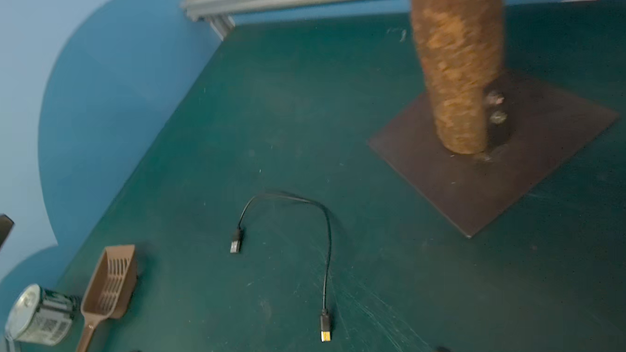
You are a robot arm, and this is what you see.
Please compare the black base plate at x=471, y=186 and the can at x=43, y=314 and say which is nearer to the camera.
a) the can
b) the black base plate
b) the black base plate
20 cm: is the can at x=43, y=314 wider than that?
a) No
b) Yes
a) No
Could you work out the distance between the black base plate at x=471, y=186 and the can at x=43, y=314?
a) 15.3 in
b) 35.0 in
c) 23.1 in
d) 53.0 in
c) 23.1 in
